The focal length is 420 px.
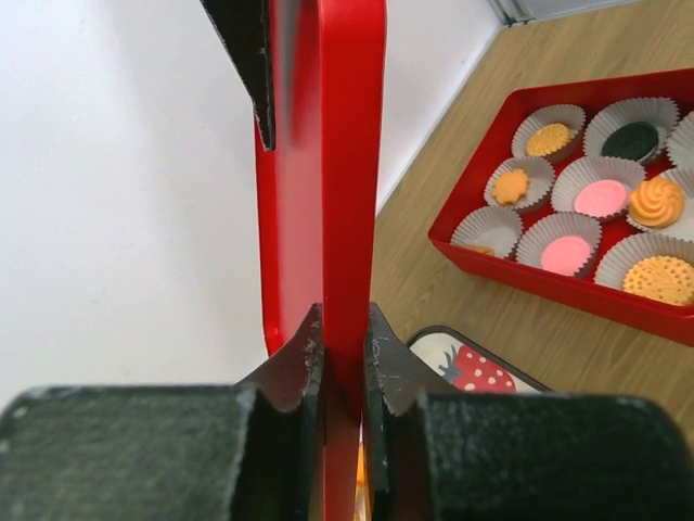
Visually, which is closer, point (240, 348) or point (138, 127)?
point (138, 127)

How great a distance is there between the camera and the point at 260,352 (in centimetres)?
63.3

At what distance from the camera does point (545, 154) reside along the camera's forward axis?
17.35 inches

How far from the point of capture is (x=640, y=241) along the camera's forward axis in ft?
1.082

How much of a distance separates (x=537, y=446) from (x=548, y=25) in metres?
0.705

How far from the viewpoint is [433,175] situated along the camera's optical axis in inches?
23.72

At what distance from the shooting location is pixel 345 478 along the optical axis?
11.8cm

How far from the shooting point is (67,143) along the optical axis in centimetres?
45.0

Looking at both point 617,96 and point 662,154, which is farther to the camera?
point 617,96

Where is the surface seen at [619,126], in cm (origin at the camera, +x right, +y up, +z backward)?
(25.9, 13.2, -40.3)

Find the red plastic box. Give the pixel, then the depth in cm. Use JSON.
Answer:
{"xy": [542, 283], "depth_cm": 35.9}

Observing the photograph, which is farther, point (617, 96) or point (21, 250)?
point (21, 250)

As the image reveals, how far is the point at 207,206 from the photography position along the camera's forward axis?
21.30 inches

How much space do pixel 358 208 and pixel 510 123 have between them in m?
0.460

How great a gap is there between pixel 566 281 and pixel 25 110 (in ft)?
1.756

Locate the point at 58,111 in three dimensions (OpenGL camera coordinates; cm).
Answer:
(-30.6, 15.9, -43.8)

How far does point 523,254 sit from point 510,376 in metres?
0.114

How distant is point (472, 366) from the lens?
0.404 metres
